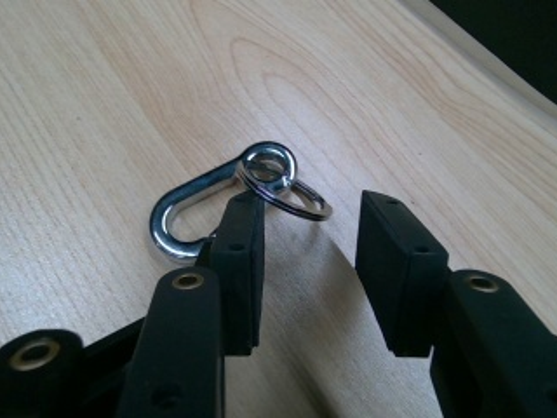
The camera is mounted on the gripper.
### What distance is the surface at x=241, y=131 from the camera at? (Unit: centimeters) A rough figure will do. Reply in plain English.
In this image, the depth of the surface at x=241, y=131 is roughly 13 cm.

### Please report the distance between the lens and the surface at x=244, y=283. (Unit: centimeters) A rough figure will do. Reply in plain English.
The surface at x=244, y=283 appears at a camera distance of 7 cm.

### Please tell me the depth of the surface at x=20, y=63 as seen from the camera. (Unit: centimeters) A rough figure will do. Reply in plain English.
The distance from the camera to the surface at x=20, y=63 is 13 cm.

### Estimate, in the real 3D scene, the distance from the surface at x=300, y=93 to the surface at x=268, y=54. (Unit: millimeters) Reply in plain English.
The Euclidean distance from the surface at x=300, y=93 to the surface at x=268, y=54 measures 22 mm.

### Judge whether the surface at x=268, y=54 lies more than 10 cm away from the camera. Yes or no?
yes

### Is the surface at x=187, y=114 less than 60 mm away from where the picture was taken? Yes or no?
no

